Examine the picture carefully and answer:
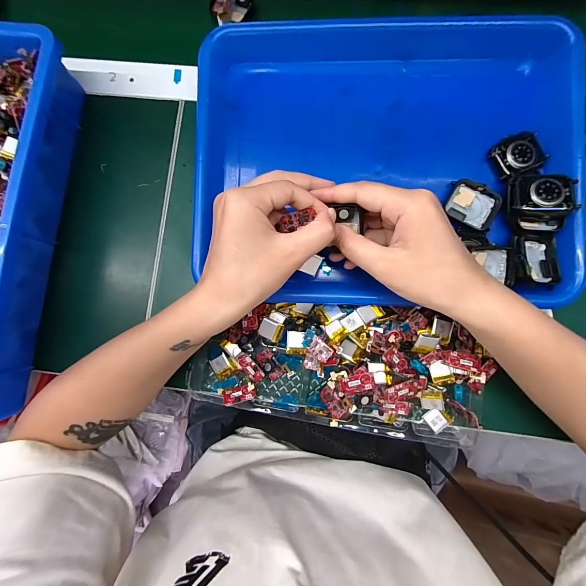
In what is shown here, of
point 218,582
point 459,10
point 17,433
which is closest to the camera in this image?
point 218,582

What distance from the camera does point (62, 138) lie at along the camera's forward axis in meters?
0.304

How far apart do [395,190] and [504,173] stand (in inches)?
5.64

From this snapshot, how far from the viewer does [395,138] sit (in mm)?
290

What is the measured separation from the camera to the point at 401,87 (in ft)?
0.955

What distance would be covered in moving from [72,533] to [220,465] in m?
0.182

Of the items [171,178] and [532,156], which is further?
[171,178]

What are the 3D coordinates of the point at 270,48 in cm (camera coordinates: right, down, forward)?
(-2.2, -23.2, 29.4)

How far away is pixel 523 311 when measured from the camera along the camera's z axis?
8.20 inches

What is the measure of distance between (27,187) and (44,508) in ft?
0.828

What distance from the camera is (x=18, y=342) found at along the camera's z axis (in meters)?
0.286

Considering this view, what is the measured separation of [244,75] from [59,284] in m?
0.285

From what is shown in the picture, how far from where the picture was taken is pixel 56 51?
275mm

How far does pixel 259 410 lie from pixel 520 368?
21.3cm

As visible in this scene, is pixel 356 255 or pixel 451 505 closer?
pixel 356 255

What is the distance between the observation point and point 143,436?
2.683ft

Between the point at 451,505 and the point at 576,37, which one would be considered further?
the point at 451,505

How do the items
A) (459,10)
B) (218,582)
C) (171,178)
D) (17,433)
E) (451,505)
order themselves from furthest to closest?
(459,10), (451,505), (171,178), (17,433), (218,582)

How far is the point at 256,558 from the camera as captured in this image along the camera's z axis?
0.688ft

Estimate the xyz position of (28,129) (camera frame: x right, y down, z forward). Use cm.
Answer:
(-22.6, -13.9, 26.4)

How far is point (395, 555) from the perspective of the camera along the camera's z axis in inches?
9.38

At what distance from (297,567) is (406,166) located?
12.99 inches

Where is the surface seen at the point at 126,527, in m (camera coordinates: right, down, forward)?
(-0.140, 0.198, 0.261)
